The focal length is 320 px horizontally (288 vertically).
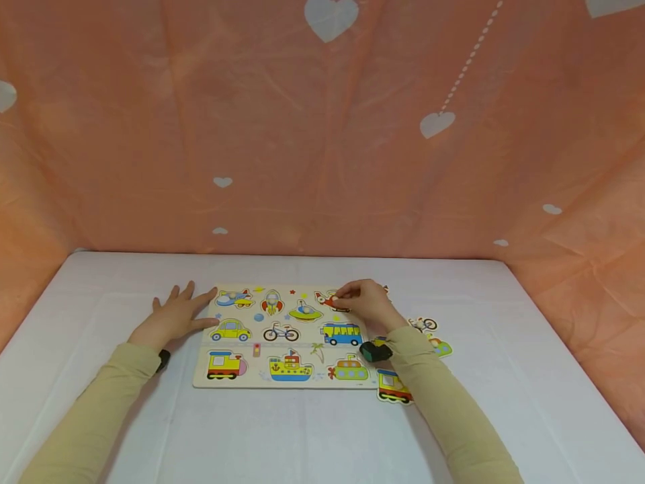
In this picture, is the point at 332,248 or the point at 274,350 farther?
the point at 332,248

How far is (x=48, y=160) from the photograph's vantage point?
45.6 centimetres

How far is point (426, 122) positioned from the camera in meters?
0.51

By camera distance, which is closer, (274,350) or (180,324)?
(180,324)

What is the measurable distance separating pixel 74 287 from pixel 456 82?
2.498 ft

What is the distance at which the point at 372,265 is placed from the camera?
29.63 inches

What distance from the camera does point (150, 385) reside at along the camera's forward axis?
0.47 m

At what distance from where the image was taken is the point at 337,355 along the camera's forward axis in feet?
1.85

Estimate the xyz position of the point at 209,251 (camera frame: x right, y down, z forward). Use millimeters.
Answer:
(-255, 24, 693)

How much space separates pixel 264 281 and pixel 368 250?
0.25m

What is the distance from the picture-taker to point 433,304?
27.25 inches

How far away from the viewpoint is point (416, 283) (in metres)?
0.73

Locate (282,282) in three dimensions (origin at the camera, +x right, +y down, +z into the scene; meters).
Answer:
(-0.086, 0.096, 0.667)

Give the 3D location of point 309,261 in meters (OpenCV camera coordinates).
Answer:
(-0.032, 0.051, 0.732)

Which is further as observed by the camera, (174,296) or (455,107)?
(174,296)

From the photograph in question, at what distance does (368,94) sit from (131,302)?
568 millimetres

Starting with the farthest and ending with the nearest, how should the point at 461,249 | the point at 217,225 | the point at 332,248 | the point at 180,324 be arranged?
the point at 461,249 → the point at 332,248 → the point at 217,225 → the point at 180,324

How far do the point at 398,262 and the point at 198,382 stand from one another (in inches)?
19.96

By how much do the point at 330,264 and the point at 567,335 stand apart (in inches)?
18.94

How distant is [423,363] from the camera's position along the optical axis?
1.573 ft

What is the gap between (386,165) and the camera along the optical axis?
547 millimetres

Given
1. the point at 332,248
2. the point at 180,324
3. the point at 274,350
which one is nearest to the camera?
the point at 180,324

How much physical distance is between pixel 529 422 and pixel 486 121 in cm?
52.4
